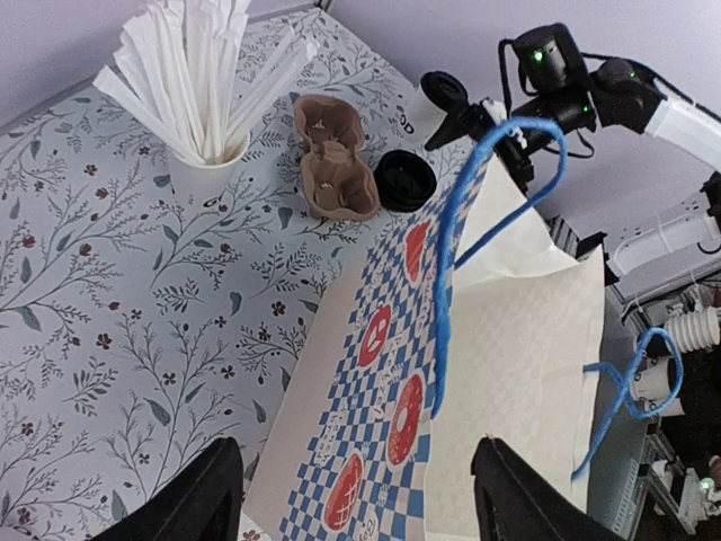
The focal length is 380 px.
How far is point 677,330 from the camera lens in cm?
63.5

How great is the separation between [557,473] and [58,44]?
0.680m

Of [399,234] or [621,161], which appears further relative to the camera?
[621,161]

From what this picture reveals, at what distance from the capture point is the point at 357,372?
275 mm

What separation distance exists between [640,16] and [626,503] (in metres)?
0.926

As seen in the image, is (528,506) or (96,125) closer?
(528,506)

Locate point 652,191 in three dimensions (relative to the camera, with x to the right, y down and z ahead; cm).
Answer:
(60.2, -15.1, 61.3)

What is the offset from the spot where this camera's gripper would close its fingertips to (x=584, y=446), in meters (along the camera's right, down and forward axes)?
(0.137, 0.058, 0.093)

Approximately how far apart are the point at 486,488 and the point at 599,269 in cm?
23.2

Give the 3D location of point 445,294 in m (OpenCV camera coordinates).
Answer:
(0.037, 0.013, 0.160)

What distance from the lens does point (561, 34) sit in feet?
1.028

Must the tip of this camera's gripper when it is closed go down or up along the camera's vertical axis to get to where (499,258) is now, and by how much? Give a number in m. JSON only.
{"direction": "up", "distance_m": 0.057}

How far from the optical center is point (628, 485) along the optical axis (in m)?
0.571

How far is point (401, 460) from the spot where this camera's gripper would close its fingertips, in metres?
0.079

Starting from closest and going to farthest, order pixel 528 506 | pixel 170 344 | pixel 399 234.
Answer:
pixel 528 506 → pixel 399 234 → pixel 170 344

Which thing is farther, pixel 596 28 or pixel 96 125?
pixel 596 28

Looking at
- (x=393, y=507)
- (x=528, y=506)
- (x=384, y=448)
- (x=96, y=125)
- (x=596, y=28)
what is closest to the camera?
(x=528, y=506)

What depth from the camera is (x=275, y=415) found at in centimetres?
37.7

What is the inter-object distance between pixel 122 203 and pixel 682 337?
40.91 inches

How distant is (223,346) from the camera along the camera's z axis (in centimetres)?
38.3

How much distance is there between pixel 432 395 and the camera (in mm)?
155

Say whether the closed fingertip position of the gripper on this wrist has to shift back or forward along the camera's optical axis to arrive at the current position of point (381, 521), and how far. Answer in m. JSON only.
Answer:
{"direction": "forward", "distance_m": 0.060}

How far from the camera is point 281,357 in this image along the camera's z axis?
15.96 inches

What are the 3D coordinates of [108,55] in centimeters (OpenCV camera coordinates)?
(-37.4, -31.5, 43.6)

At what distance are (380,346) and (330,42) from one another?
650mm

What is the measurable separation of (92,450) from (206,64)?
0.380 meters

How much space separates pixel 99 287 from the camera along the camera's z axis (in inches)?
13.54
